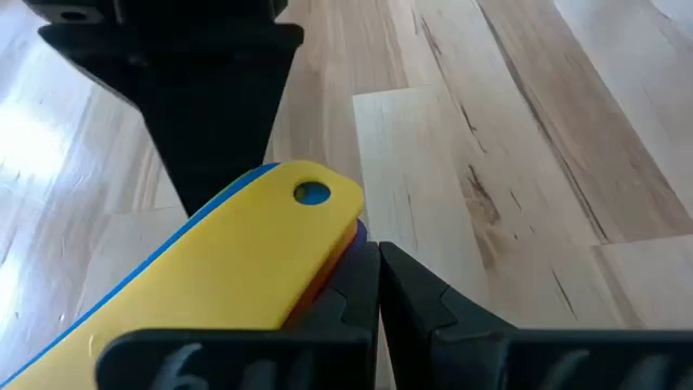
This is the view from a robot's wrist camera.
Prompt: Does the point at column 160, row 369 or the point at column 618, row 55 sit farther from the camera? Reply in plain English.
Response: The point at column 618, row 55 is deeper.

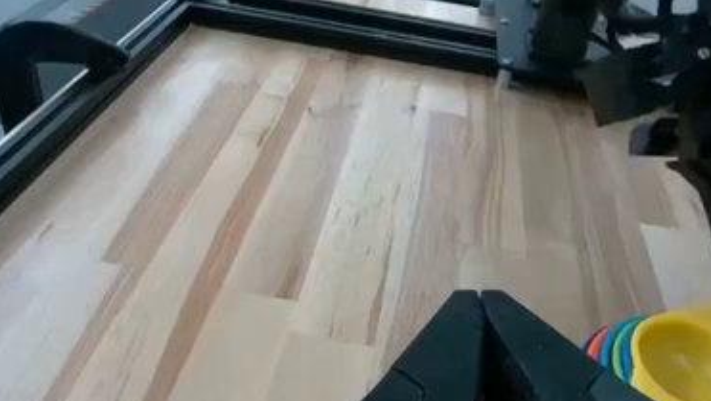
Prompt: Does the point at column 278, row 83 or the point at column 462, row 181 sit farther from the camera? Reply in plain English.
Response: The point at column 278, row 83 is deeper.

